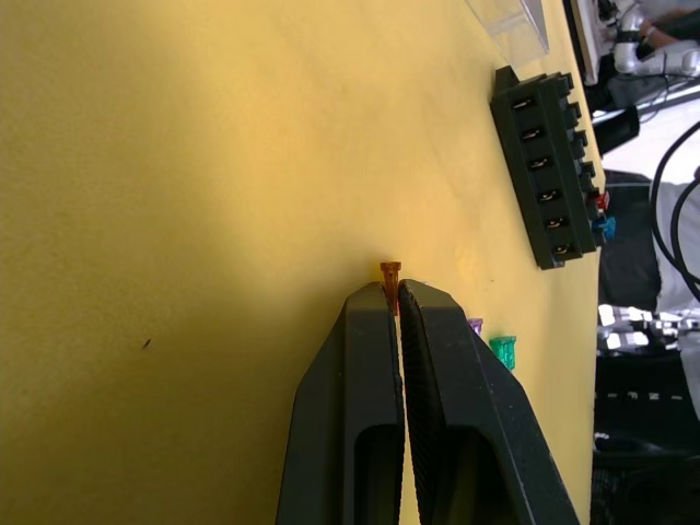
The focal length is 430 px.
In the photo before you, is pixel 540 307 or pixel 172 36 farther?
pixel 540 307

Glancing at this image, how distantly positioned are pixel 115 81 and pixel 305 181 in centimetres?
3.9

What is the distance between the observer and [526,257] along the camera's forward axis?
213 mm

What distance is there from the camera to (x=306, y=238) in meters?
0.090

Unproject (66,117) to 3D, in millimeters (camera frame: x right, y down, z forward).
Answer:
(-39, -20, 60)

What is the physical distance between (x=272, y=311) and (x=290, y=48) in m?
0.058

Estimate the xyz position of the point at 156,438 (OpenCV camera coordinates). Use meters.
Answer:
(-0.028, 0.027, 0.064)

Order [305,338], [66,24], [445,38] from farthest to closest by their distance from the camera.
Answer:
[445,38], [305,338], [66,24]

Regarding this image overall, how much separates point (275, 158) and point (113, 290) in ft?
0.132

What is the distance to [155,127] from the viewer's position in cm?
6.9

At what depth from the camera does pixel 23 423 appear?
5.3 cm

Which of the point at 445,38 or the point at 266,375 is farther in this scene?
the point at 445,38

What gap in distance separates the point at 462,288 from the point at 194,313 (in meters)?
0.096

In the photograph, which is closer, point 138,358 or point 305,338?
point 138,358

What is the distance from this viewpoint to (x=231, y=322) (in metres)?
0.074

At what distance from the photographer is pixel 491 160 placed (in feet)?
0.631

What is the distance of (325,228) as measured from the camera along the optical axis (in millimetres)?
95

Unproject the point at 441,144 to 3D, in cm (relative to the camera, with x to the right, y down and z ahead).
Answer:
(3.2, -3.9, 14.8)

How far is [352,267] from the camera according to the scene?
10.0cm

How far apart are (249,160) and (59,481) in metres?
0.058

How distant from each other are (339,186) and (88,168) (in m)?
0.053

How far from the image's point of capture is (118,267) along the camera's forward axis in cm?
6.3

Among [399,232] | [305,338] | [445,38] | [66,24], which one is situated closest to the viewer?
[66,24]
